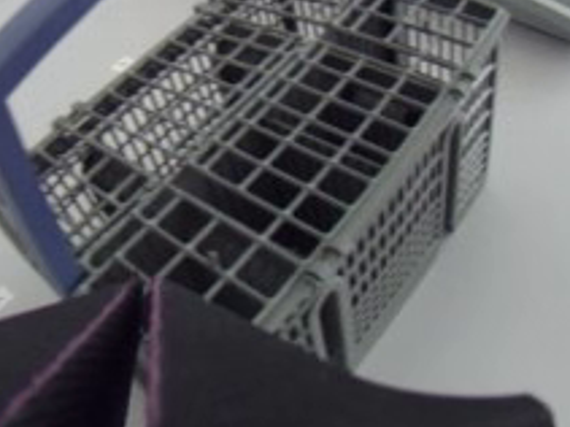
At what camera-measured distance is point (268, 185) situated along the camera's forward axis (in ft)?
0.76

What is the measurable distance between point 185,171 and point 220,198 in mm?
18

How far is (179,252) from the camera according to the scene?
213 millimetres

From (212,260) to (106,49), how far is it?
37.7cm

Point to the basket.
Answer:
(290, 139)

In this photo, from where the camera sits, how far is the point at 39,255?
0.620ft

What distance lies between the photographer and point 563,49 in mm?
415

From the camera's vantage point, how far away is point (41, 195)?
177 mm

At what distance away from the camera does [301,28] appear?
0.29 m

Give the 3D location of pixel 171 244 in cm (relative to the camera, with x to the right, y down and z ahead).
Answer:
(-4.0, 1.1, 21.6)

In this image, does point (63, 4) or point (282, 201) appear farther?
point (282, 201)

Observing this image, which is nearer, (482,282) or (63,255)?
(63,255)

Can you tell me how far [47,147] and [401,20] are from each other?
17.5 centimetres

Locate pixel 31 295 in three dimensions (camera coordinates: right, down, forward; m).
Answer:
(-0.157, 0.055, 0.360)

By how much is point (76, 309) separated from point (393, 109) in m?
0.18

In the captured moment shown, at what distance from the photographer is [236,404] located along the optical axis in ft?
0.18

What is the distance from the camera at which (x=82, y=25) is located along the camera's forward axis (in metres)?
0.55

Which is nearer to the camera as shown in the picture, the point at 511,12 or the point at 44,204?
the point at 44,204
